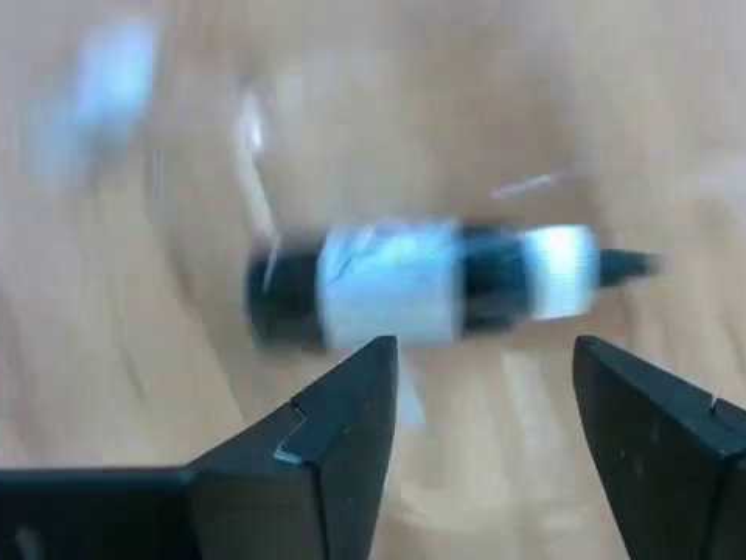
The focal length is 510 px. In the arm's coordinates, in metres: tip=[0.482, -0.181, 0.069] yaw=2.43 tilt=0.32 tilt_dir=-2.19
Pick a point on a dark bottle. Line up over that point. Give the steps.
Dark bottle: at (435, 282)
Where the gripper would land: (488, 334)
Error right in the image ≈ -0.015 m
Error up in the image ≈ 0.016 m
Image right, in the arm's axes = (cos(yaw), sin(yaw)) = (cos(2.43), sin(2.43)) = (-0.757, 0.653)
Image up, in the arm's axes = (-sin(yaw), cos(yaw)) = (-0.653, -0.757)
Move = error right × image right + error up × image up = -0.015 × (-0.757, 0.653) + 0.016 × (-0.653, -0.757) = (0.001, -0.022) m
Goal = tip + move = (0.482, -0.181) + (0.001, -0.022) = (0.483, -0.203) m
Length of the move = √(0.001² + (-0.022)²) = 0.022 m
Lined up already (within 0.02 m)? 0.022 ≥ 0.02, so no
